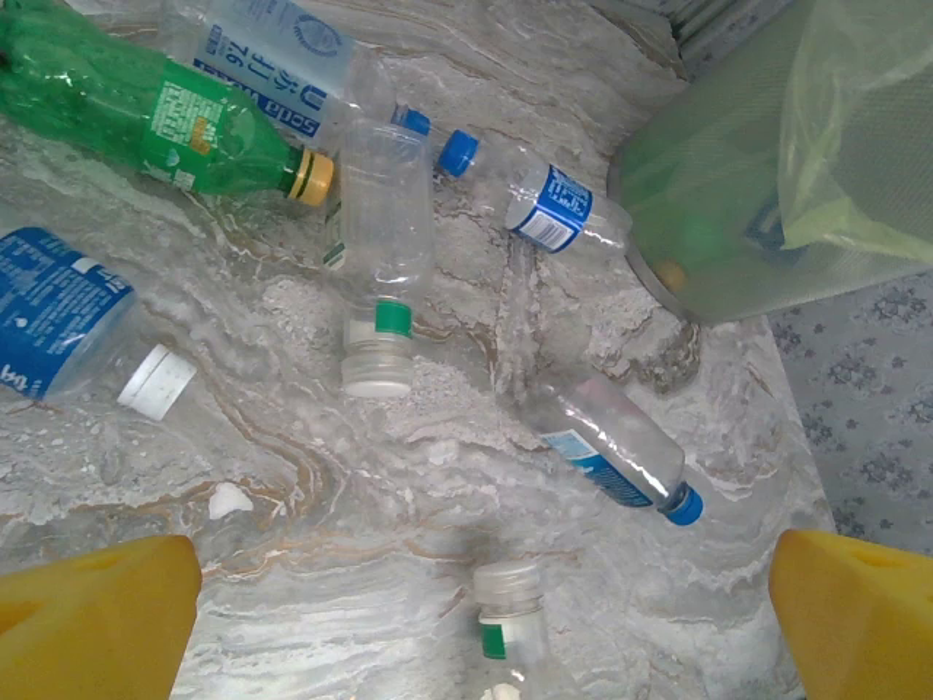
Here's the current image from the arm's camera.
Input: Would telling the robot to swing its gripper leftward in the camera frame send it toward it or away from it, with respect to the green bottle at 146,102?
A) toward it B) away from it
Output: A)
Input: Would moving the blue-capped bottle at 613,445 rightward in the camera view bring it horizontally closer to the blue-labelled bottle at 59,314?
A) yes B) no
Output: B)
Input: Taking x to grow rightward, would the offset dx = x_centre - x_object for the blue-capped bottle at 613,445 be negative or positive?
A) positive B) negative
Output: B)
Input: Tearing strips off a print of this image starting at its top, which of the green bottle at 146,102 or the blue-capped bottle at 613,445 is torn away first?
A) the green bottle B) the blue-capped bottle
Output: A)
